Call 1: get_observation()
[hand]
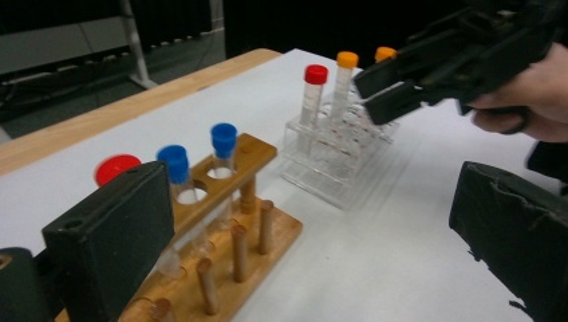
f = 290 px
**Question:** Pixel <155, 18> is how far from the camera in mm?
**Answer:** roughly 2154 mm

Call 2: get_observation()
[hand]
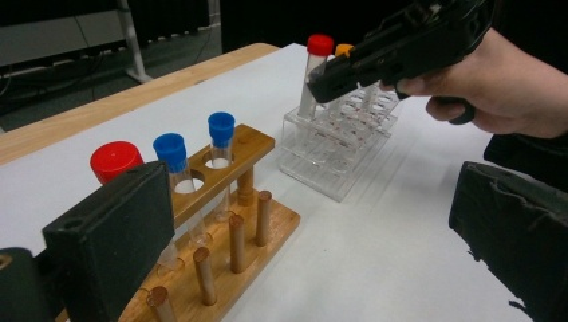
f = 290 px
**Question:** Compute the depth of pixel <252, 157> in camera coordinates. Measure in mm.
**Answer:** roughly 214 mm

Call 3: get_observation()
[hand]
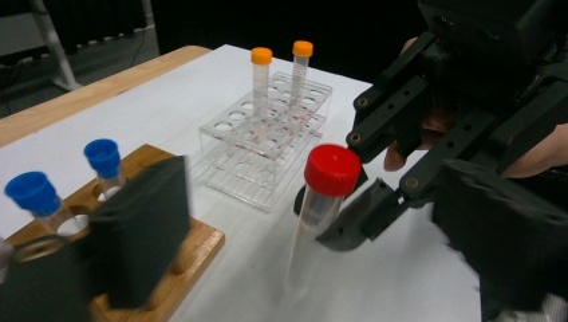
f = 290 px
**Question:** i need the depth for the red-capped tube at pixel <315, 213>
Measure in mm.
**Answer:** roughly 125 mm

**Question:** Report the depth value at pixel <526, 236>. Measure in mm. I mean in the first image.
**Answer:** roughly 63 mm

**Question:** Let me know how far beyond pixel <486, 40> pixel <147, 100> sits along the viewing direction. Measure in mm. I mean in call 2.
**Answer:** roughly 259 mm

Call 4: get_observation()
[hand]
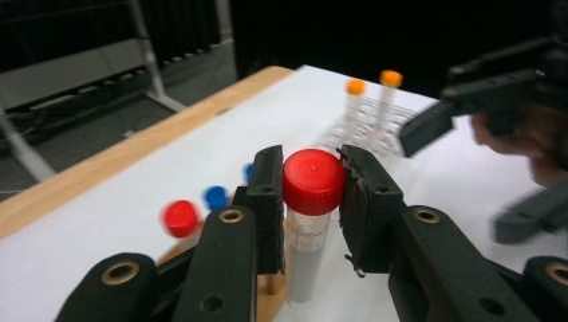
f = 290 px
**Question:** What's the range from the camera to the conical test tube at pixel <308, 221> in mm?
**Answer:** roughly 93 mm

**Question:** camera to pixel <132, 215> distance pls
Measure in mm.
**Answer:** roughly 342 mm

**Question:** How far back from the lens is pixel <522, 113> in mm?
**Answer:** roughly 190 mm

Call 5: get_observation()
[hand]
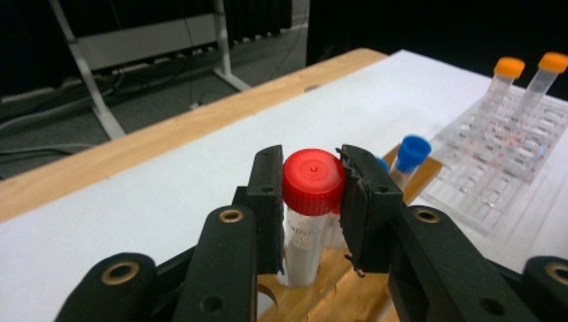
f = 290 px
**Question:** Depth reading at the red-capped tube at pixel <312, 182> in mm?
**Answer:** roughly 87 mm

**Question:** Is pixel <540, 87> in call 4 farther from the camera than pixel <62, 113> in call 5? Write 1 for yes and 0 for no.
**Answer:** 0

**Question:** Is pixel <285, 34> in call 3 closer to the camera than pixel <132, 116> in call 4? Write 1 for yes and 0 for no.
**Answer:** 1

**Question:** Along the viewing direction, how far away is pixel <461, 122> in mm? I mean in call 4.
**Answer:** roughly 497 mm

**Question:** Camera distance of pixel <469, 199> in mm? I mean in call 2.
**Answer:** roughly 79 mm

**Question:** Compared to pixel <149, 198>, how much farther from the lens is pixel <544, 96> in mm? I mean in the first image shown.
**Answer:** roughly 118 mm

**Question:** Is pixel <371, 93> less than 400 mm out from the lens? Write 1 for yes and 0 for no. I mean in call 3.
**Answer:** 1

